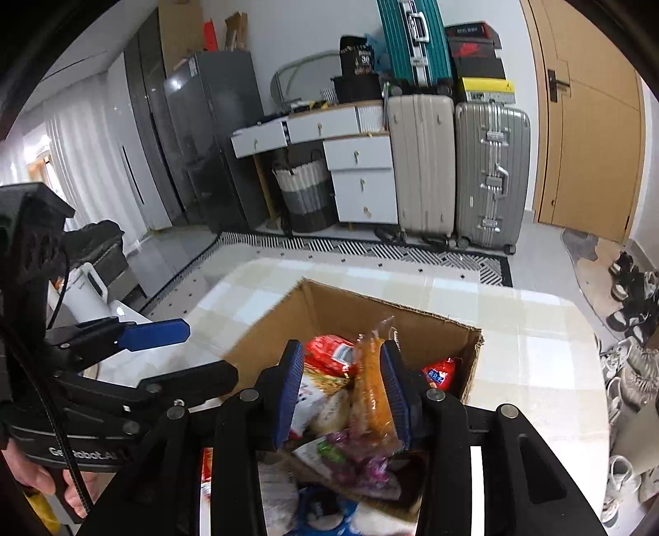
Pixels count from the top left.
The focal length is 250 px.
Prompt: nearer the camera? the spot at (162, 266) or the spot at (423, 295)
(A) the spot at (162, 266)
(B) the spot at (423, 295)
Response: B

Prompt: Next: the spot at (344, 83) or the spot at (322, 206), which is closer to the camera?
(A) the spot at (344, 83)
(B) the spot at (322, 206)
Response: A

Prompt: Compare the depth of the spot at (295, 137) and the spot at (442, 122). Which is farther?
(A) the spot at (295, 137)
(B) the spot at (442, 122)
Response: A

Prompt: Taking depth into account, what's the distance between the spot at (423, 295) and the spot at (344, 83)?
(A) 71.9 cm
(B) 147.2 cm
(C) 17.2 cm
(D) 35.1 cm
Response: B

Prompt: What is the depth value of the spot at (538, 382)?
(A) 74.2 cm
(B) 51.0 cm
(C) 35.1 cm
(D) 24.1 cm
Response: D

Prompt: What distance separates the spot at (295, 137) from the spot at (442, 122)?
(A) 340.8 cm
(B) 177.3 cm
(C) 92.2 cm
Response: C

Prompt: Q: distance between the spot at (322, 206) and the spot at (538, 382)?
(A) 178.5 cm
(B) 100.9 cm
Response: A

